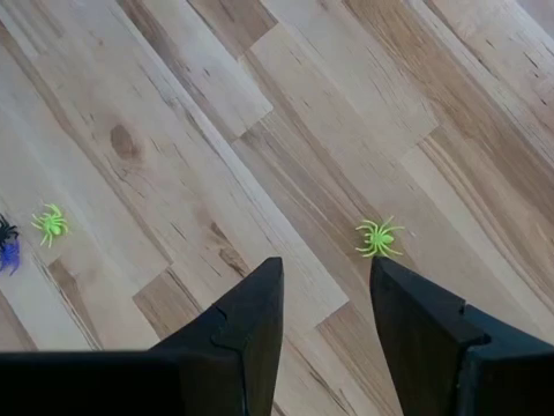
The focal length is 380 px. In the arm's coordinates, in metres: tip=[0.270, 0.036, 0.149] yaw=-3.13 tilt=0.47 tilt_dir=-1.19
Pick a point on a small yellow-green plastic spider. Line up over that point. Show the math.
Small yellow-green plastic spider: pixel (379, 236)
Going straight down, the gripper lands at: (351, 251)
Error right in the picture ≈ 0.019 m
Error up in the picture ≈ 0.011 m
Picture right, in the arm's axes = (cos(yaw), sin(yaw)) = (cos(-3.13), sin(-3.13)) = (-1.000, -0.012)
Picture up, in the arm's axes = (-sin(yaw), cos(yaw)) = (0.012, -1.000)
Move = error right · picture right + error up · picture up = 0.019 · (-1.000, -0.012) + 0.011 · (0.012, -1.000) = (-0.019, -0.011) m
New position = tip + move = (0.270, 0.036) + (-0.019, -0.011) = (0.251, 0.025) m
Length of the move = √((-0.019)² + (-0.011)²) = 0.022 m
Already lined up (within 0.02 m)? 0.022 ≥ 0.02, so no
